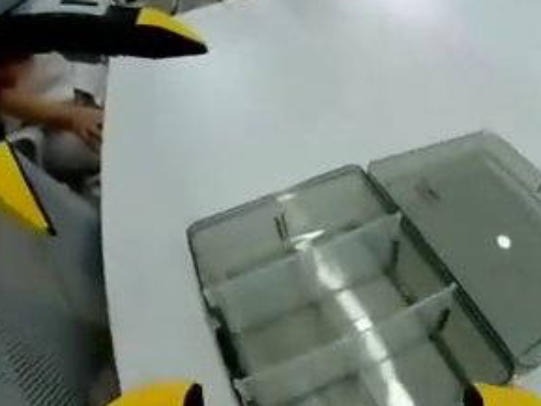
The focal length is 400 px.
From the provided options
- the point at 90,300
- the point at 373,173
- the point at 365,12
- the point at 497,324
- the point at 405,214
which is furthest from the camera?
the point at 365,12

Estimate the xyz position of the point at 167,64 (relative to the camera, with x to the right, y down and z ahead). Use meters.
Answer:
(-0.152, -0.196, 0.531)

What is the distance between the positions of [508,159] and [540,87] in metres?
0.191

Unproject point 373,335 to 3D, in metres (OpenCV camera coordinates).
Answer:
(0.045, 0.060, 0.167)

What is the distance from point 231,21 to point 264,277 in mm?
539

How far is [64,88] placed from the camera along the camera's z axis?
955mm

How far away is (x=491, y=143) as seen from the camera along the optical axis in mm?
259

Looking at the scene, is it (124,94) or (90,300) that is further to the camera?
(124,94)

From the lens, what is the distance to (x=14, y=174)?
14.3 cm

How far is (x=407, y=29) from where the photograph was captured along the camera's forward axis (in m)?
0.490

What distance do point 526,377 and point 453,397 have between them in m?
0.047

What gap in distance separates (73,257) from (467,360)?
290 mm

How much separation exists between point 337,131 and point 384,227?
16.3cm

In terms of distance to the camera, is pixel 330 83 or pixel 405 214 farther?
pixel 330 83

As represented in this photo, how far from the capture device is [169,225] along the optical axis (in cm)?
30.5

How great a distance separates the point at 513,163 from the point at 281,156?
18.7cm

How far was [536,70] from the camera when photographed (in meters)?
0.375

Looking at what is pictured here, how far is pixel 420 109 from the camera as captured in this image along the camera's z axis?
0.350 meters

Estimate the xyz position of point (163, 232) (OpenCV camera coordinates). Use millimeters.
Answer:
(-83, 23, 300)

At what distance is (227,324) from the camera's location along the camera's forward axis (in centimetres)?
18.4

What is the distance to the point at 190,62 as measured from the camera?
519 millimetres

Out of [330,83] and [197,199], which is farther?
[330,83]

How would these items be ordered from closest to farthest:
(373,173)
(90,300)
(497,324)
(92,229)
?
(497,324) < (373,173) < (90,300) < (92,229)
